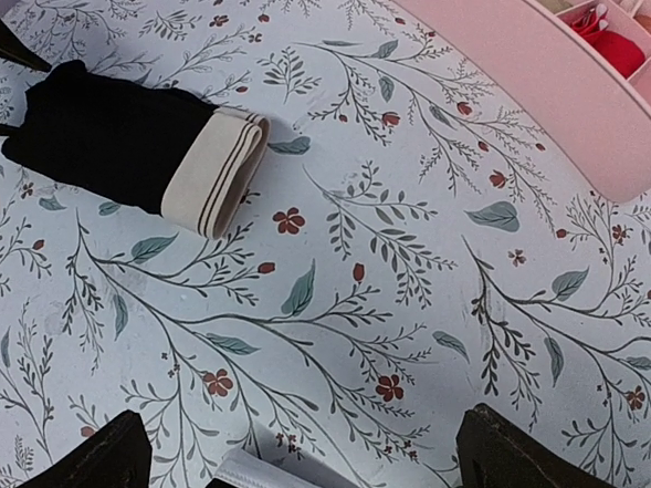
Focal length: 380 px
How far away from the viewer does the black fabric at (x=109, y=137) sit (cm)? Tell me briefly.
=> It's about 23 cm away.
you need to point at the black fabric at (x=109, y=137) - up or down in your camera picture? Tell me briefly.
=> Go up.
Which direction, left or right, aligns the end effector with the black fabric at (x=109, y=137)? Tell me briefly.
=> The answer is left.
